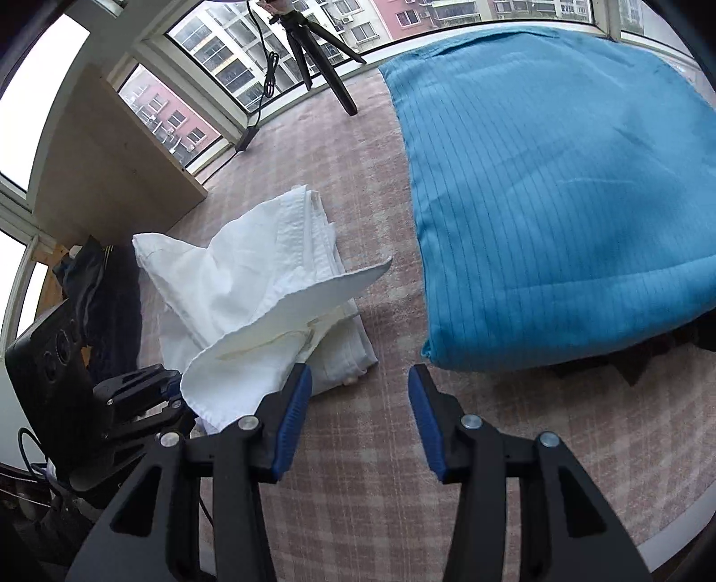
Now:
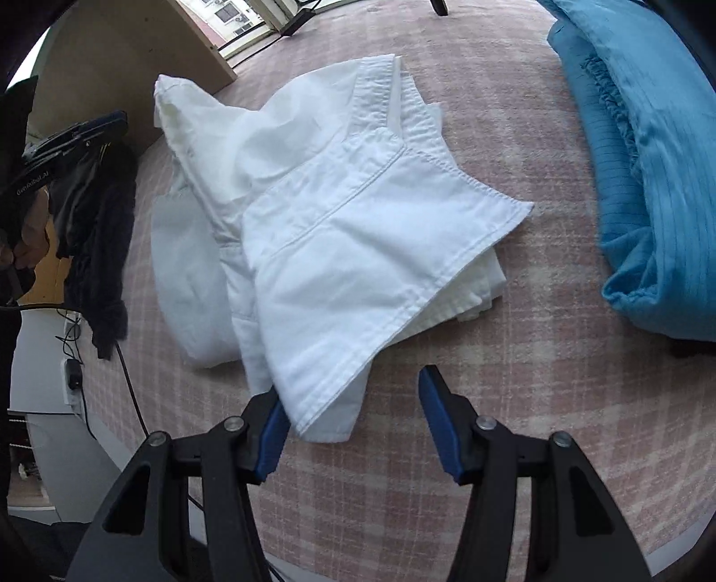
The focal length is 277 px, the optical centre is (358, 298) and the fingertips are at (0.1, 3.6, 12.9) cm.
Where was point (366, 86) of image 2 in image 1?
[286, 231]
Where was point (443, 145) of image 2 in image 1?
[334, 260]
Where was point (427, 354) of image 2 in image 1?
[335, 407]
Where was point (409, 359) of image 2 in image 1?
[325, 411]
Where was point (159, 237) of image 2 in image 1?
[165, 340]
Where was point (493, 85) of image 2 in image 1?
[379, 187]
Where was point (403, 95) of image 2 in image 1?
[312, 225]
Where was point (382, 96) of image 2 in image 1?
[298, 237]
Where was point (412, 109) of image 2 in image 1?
[316, 232]
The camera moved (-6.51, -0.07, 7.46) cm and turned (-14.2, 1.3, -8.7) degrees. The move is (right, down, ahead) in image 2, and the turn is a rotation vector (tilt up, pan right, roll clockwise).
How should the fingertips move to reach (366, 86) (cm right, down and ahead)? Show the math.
Match in image 1: (286, 231)
Lens distortion: too large to triangulate
Estimated depth: about 14.6 cm
Right of the camera: about 0.5 cm
Down from the camera: about -14.3 cm
Offset = (right, down, depth) - fingertips = (0.5, -14.3, 14.6) - (0.1, 3.6, 12.9) = (0.4, -17.9, 1.7) cm
Between the fingers? no
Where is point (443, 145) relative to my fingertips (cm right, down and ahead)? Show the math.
Match in image 1: (334, 260)
Lens distortion: too large to triangulate
Estimated depth: about 13.7 cm
Right of the camera: about 4.9 cm
Down from the camera: about -8.9 cm
Offset = (right, down, depth) - fingertips = (4.9, -8.9, 13.7) - (0.1, 3.6, 12.9) = (4.8, -12.5, 0.8) cm
Between the fingers? no
